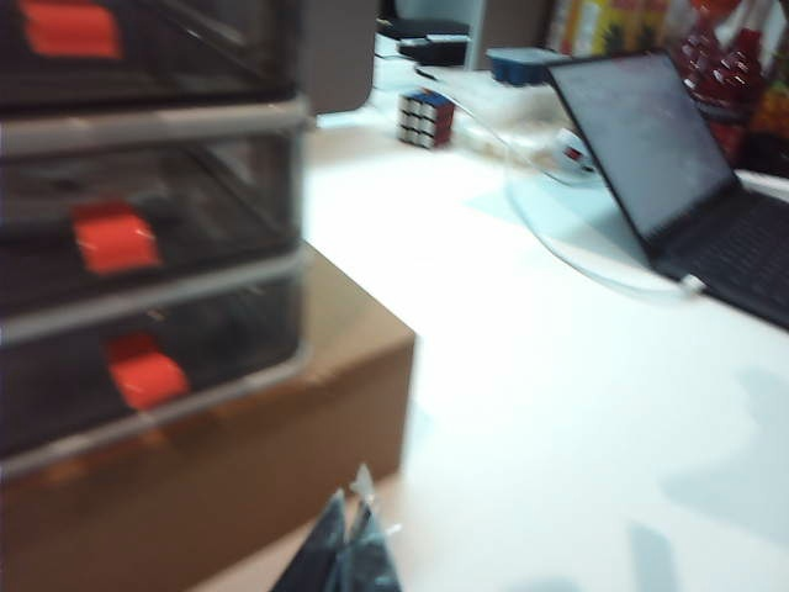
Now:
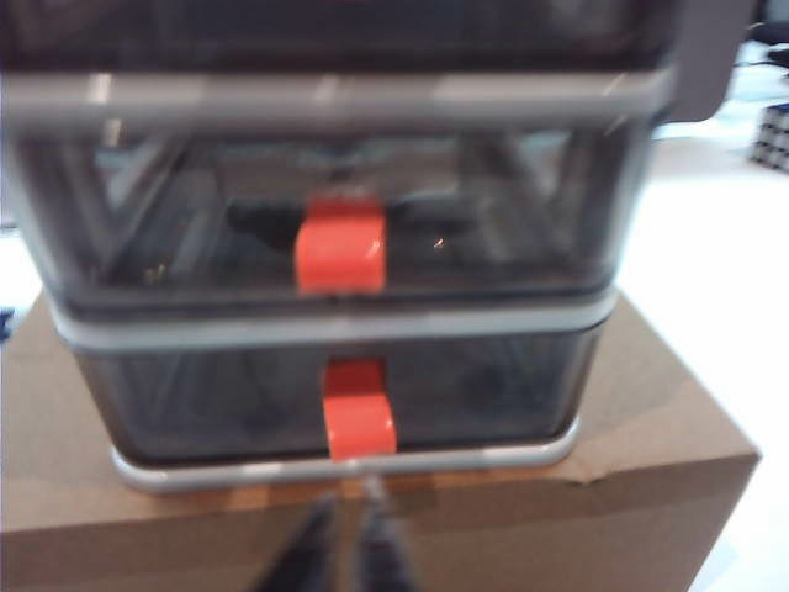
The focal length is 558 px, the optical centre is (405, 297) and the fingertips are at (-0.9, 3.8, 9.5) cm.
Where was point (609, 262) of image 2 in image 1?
[296, 223]
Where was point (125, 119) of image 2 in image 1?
out of view
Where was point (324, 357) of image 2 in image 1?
[98, 337]
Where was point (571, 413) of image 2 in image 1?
[298, 337]
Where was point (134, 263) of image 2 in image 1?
out of view
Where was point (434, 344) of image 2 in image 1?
[186, 308]
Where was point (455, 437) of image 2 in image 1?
[221, 374]
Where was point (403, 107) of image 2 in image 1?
[136, 133]
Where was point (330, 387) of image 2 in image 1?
[114, 357]
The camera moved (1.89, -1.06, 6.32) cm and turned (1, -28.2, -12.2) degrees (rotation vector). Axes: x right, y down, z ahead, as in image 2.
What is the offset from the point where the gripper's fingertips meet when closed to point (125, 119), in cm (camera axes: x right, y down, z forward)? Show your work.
Match in image 1: out of view, so can't triangulate
Depth ≈ 10.3 cm
Right of the camera = (x - centre x) * depth / focal length = (125 - 405) * 10.3 / 558 = -5.2 cm
Down from the camera = (y - centre y) * depth / focal length = (119 - 297) * 10.3 / 558 = -3.3 cm
From the fingertips = (right, down, depth) - fingertips = (-5.2, -3.3, 10.3) - (-0.9, 3.8, 9.5) = (-4.3, -7.1, 0.8) cm
Would closing now pinch that exact spot? no
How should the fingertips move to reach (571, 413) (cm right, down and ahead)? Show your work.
Match in image 1: (298, 337)
Lens distortion: small
Corrected for the turn = (298, 337) rotated by (-1, 28.2, 12.2) degrees = (570, 354)
Parallax in y = 354 - 413 = -59 px
Pixels from centre = 354 - 297 = 57 px
Depth = (focal length * move down - pixels from centre * move ahead) / parallax = (558 * (-1.06) - 57 * 6.32) / (-59) = (-591.48 - 360.24) / (-59) = -951.72 / (-59) = 16.1 cm
Right of the camera = (x - centre x) * depth / focal length = (571 - 405) * 16.1 / 558 = 4.8 cm
Down from the camera = (y - centre y) * depth / focal length = (413 - 297) * 16.1 / 558 = 3.3 cm
From the fingertips = (right, down, depth) - fingertips = (4.8, 3.3, 16.1) - (-0.9, 3.8, 9.5) = (5.7, -0.5, 6.6) cm
Would closing now pinch that exact spot? no
